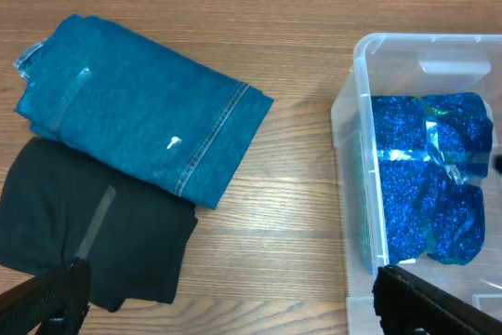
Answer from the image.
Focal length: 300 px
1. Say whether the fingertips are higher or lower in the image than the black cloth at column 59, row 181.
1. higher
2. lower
2
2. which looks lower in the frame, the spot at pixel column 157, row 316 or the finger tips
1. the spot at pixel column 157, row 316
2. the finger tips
1
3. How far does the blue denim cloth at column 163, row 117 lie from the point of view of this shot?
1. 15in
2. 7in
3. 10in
1
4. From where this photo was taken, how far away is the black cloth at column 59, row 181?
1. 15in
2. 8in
1
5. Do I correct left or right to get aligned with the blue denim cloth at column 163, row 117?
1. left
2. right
1
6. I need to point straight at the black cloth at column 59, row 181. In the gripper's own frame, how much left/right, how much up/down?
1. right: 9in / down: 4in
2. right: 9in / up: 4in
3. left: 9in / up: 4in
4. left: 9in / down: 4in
4
